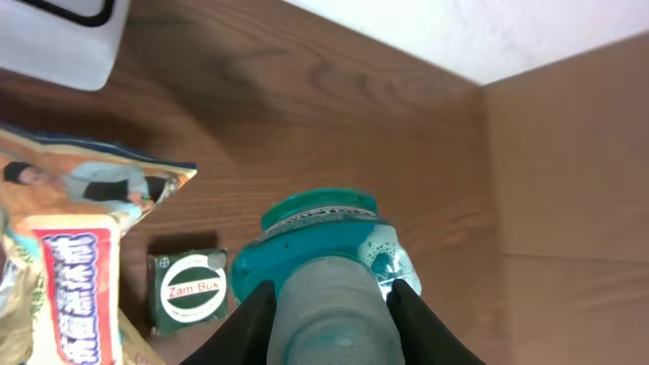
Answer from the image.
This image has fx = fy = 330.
Along the camera's viewing axis, the spot at (508, 292) is 0.768 m out.
The spot at (527, 178) lies at roughly 0.731 m from the camera.
From the lens, the spot at (447, 74) is about 0.685 m away.
In the comparison between the spot at (507, 194) and the spot at (529, 37), the closer to the camera is the spot at (529, 37).
The spot at (10, 116) sits 0.231 m from the camera.
